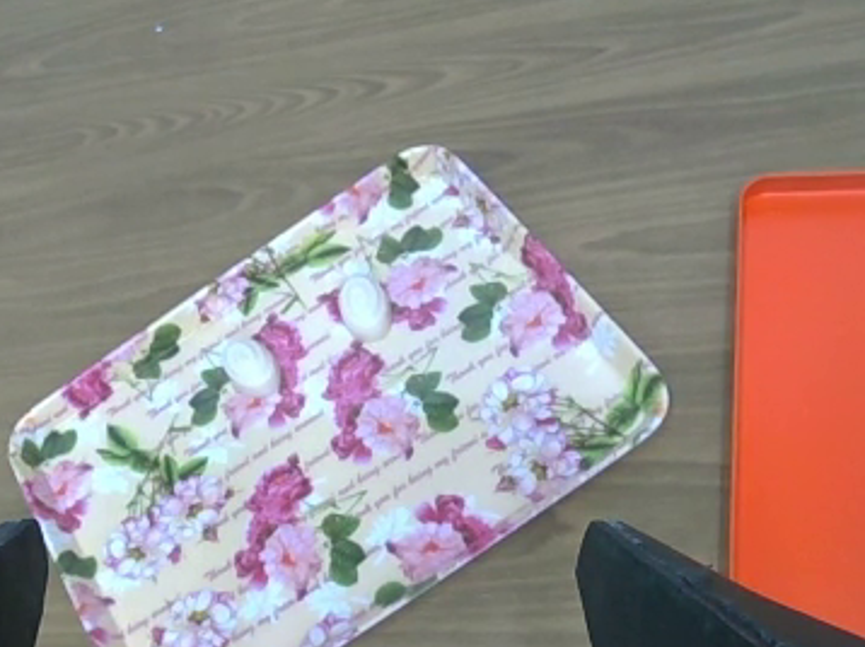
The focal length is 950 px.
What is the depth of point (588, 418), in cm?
44.6
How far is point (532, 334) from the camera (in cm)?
47.0
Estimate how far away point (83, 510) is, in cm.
51.1
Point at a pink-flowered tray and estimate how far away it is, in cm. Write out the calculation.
Location: (233, 534)
Edges: (76, 602), (562, 269)
Span in the image = √((562 - 76)² + (602 - 269)²) = 589 px
True span ≈ 29.6 cm
Depth = focal length · true span / span in the image = 950 · 29.6 / 589 = 47.7 cm
